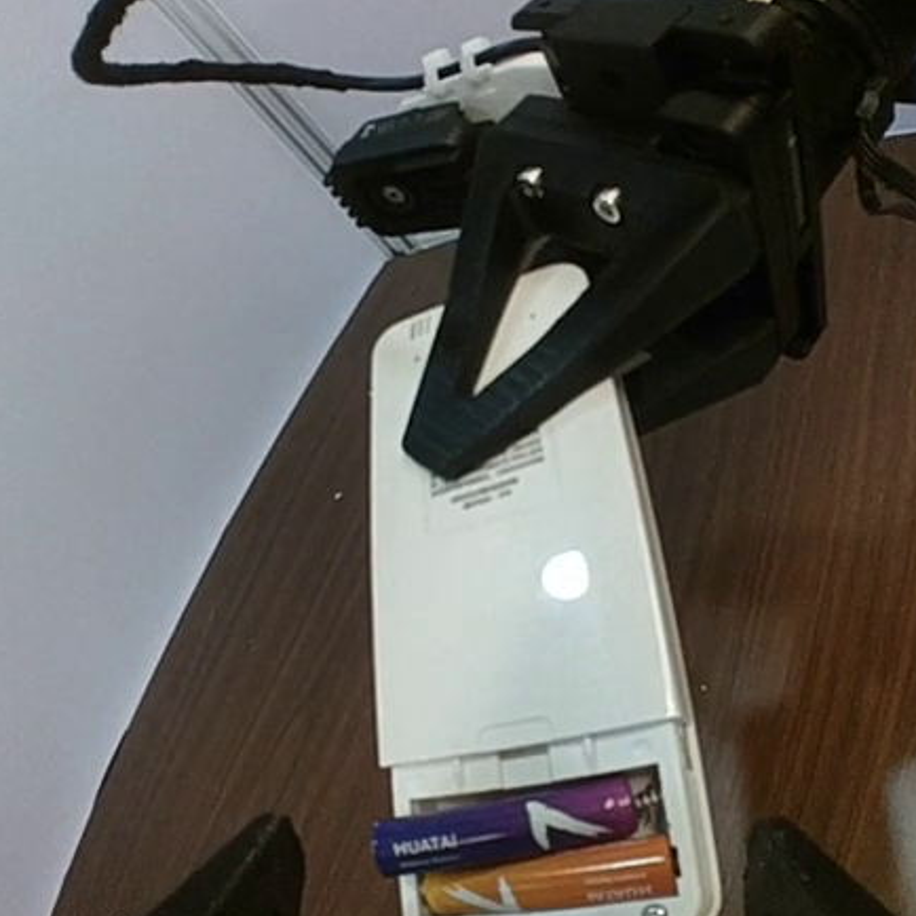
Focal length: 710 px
Question: In the direction the gripper is pointing, would moving 2.3 centimetres leave the fingertips short of the purple battery seen at x=541, y=822?
Answer: No

Question: With the wrist camera held in place, toward which side should the orange battery seen at x=625, y=870 be moved to centre it horizontally in the image?
Answer: Left

Question: In camera-relative terms, what left/right, up/down and forward/back movement carries the purple battery seen at x=541, y=822 to the position of the orange battery seen at x=625, y=870? Give it in centimetres.
Answer: Right by 1.3 centimetres, down by 0.6 centimetres, back by 0.7 centimetres

